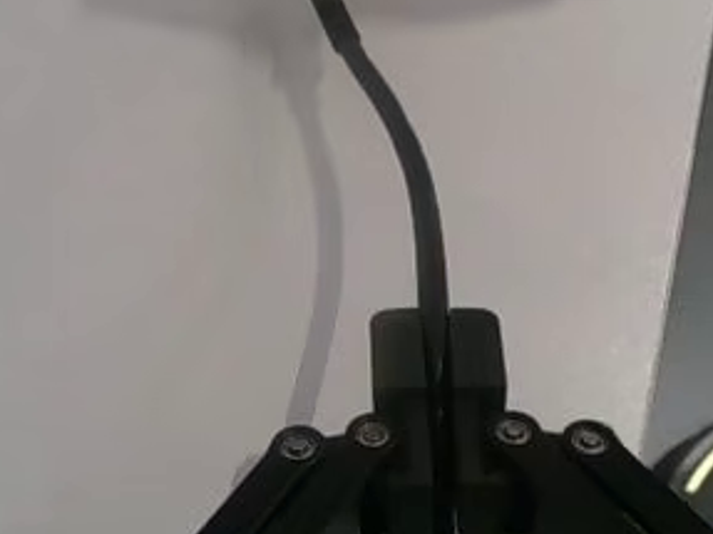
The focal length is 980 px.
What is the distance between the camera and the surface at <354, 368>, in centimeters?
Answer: It's about 21.4 cm away.
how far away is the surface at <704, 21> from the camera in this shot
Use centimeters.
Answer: It's about 24.2 cm away.
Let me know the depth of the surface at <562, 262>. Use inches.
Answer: Looks like 8.7 in.
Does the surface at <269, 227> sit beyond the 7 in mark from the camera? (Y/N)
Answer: Y.
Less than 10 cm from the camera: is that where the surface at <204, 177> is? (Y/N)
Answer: N.
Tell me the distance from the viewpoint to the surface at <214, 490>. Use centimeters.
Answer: Estimated at 20.6 cm.
